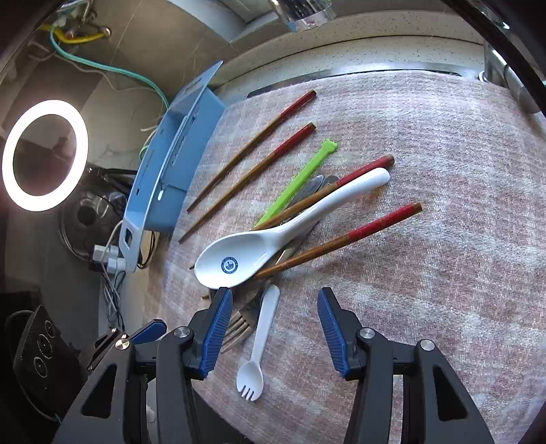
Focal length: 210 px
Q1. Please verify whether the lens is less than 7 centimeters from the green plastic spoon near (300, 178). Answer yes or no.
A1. no

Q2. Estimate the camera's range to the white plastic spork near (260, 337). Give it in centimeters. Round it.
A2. Approximately 16 centimeters.

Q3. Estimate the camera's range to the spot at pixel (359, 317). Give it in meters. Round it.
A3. It's roughly 0.12 meters from the lens.

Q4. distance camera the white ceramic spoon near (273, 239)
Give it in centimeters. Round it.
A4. The white ceramic spoon near (273, 239) sits about 16 centimeters away.

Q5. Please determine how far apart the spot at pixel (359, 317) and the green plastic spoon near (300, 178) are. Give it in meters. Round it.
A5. Straight line: 0.12 meters.

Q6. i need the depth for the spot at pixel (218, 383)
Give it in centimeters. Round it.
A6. That's 18 centimeters.

